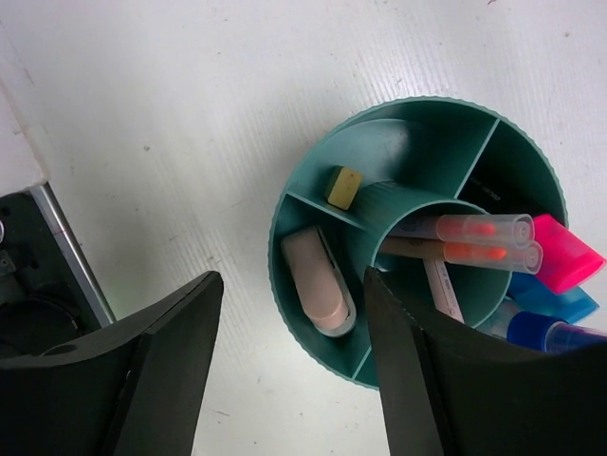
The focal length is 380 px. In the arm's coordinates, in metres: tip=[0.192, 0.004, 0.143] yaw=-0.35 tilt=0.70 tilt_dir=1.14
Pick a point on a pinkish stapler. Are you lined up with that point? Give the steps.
Pinkish stapler: pixel (318, 280)
Where the gripper would land if lowered straight down: (289, 250)
Error right in the picture ≈ 0.015 m
Error up in the picture ≈ -0.014 m
Picture right, in the arm's axes = (cos(yaw), sin(yaw)) = (cos(-0.35), sin(-0.35)) = (0.939, -0.343)
Picture up, in the arm's axes = (-sin(yaw), cos(yaw)) = (0.343, 0.939)
Move = error right × picture right + error up × picture up = 0.015 × (0.939, -0.343) + (-0.014) × (0.343, 0.939) = (0.009, -0.018) m
New position = tip + move = (0.192, 0.004) + (0.009, -0.018) = (0.201, -0.014) m
Distance to move = √(0.009² + (-0.018)²) = 0.02012 m
Lined up (within 0.02 m)? 0.02012 ≥ 0.02, so no
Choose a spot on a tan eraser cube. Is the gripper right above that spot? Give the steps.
Tan eraser cube: pixel (342, 186)
Where the gripper would land if lowered straight down: (289, 250)
Error right in the picture ≈ 0.029 m
Error up in the picture ≈ 0.033 m
Picture right, in the arm's axes = (cos(yaw), sin(yaw)) = (cos(-0.35), sin(-0.35)) = (0.939, -0.343)
Picture up, in the arm's axes = (-sin(yaw), cos(yaw)) = (0.343, 0.939)
Move = error right × picture right + error up × picture up = 0.029 × (0.939, -0.343) + 0.033 × (0.343, 0.939) = (0.039, 0.021) m
New position = tip + move = (0.192, 0.004) + (0.039, 0.021) = (0.231, 0.025) m
Distance to move = √(0.039² + 0.021²) = 0.044 m
Lined up (within 0.02 m)? 0.044 ≥ 0.02, so no
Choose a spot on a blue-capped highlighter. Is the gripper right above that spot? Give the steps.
Blue-capped highlighter: pixel (558, 300)
Where the gripper would land if lowered straight down: (289, 250)
Error right in the picture ≈ 0.121 m
Error up in the picture ≈ -0.017 m
Picture right, in the arm's axes = (cos(yaw), sin(yaw)) = (cos(-0.35), sin(-0.35)) = (0.939, -0.343)
Picture up, in the arm's axes = (-sin(yaw), cos(yaw)) = (0.343, 0.939)
Move = error right × picture right + error up × picture up = 0.121 × (0.939, -0.343) + (-0.017) × (0.343, 0.939) = (0.108, -0.057) m
New position = tip + move = (0.192, 0.004) + (0.108, -0.057) = (0.300, -0.053) m
Distance to move = √(0.108² + (-0.057)²) = 0.122 m
Lined up (within 0.02 m)? 0.122 ≥ 0.02, so no
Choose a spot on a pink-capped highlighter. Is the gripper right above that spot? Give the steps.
Pink-capped highlighter: pixel (566, 255)
Where the gripper would land if lowered straight down: (289, 250)
Error right in the picture ≈ 0.123 m
Error up in the picture ≈ 0.004 m
Picture right, in the arm's axes = (cos(yaw), sin(yaw)) = (cos(-0.35), sin(-0.35)) = (0.939, -0.343)
Picture up, in the arm's axes = (-sin(yaw), cos(yaw)) = (0.343, 0.939)
Move = error right × picture right + error up × picture up = 0.123 × (0.939, -0.343) + 0.004 × (0.343, 0.939) = (0.117, -0.038) m
New position = tip + move = (0.192, 0.004) + (0.117, -0.038) = (0.309, -0.034) m
Distance to move = √(0.117² + (-0.038)²) = 0.123 m
Lined up (within 0.02 m)? 0.123 ≥ 0.02, so no
